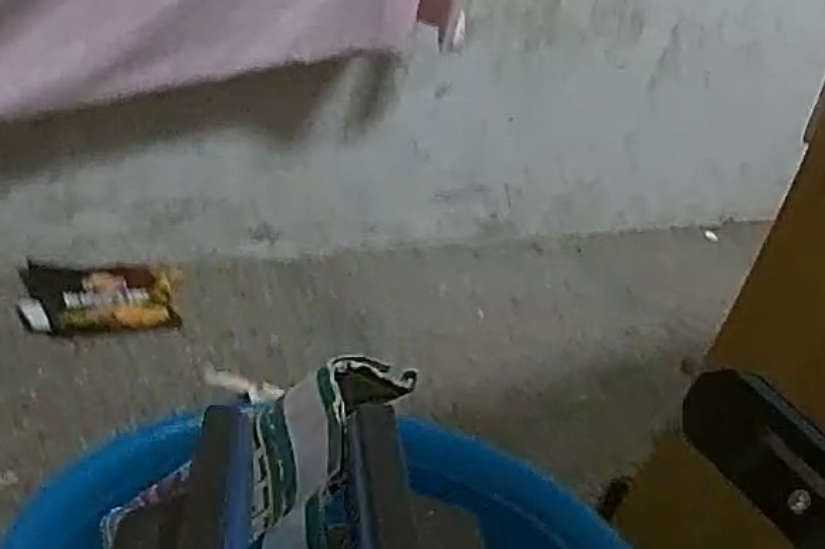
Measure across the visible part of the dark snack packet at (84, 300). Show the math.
Physical span ≈ 21.2 cm
Endpoints: (20, 299), (174, 303)
Span in the image = sqrt((174 - 20)^2 + (303 - 299)^2) = 154 px
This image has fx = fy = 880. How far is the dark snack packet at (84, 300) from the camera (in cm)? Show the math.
Distance from the camera = focal length * physical span / span in the image = 880 * 21.2 / 154 = 121.1 cm
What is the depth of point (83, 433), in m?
0.946
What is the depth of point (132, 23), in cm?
98.4
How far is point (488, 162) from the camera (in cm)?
148.4
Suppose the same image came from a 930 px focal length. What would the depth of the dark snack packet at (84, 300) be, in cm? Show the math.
Distance from the camera = focal length * physical span / span in the image = 930 * 21.2 / 154 = 128.0 cm
